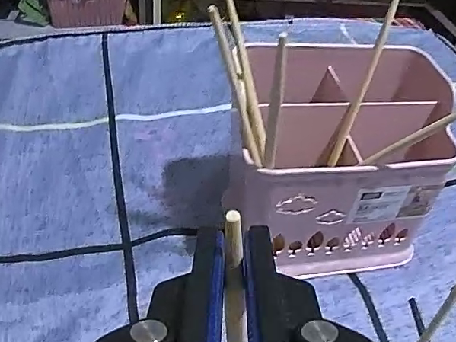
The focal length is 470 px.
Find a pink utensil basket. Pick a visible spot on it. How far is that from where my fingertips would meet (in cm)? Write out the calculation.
Where the fingertips would meet: pixel (236, 241), depth: about 13.1 cm
Pink utensil basket: pixel (349, 216), depth: about 30.0 cm
Forward = object depth - fingertip depth = 30.0 - 13.1 = 16.9 cm
Right of the fingertips: about 7.5 cm
Down from the fingertips: about 3.0 cm
Distance = sqrt(forward^2 + right^2 + down^2) = sqrt(16.9^2 + 7.5^2 + 3.0^2) = 18.7 cm
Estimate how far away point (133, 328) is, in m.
0.080
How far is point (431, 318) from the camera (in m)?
0.303
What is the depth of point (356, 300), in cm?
31.2
